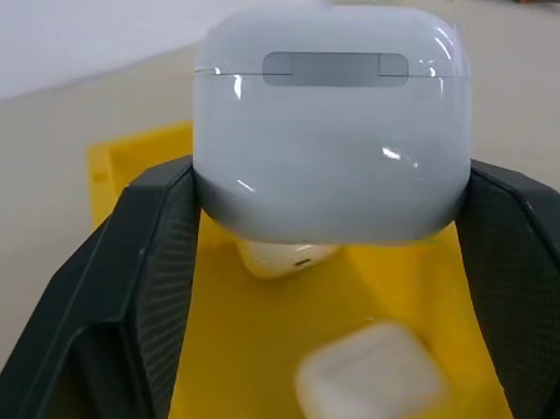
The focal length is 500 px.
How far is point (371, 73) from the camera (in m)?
0.088
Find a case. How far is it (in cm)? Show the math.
Position in the image: (330, 123)
Edge pixels: (193, 125), (471, 125)
Size in the image = 471 - 193 = 278 px
True size ~ 5.1 cm
Distance = focal length * true size / size in the image = 500 * 5.1 / 278 = 9.2 cm
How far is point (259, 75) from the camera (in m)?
0.089
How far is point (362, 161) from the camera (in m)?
0.088
